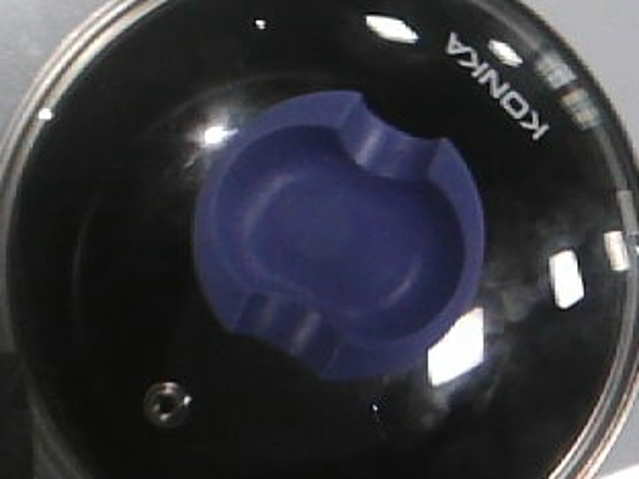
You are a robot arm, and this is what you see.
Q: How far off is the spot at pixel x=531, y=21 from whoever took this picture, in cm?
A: 26.1 cm
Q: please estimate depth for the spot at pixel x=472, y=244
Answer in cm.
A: 20.8 cm
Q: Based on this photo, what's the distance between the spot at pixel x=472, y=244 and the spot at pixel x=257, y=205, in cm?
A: 4.5 cm
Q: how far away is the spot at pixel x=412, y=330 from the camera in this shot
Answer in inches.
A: 8.1 in
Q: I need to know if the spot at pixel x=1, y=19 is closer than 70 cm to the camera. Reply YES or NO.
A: YES
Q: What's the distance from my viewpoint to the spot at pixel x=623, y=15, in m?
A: 0.363 m
